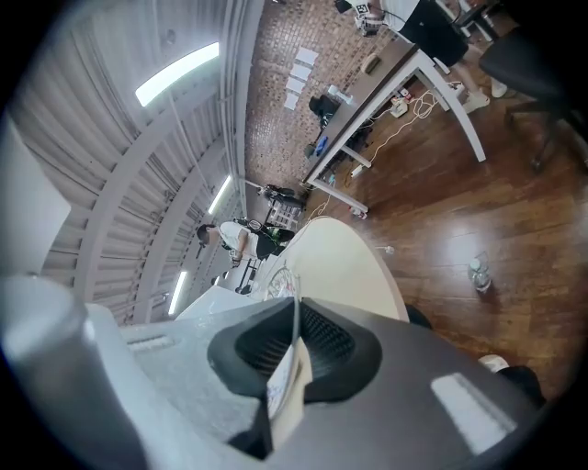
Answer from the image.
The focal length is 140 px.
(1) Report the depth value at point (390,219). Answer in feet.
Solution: 3.4
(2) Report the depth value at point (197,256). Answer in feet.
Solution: 12.6
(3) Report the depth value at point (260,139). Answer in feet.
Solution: 9.9
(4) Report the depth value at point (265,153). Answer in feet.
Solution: 11.2
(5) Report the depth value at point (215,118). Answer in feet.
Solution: 7.6
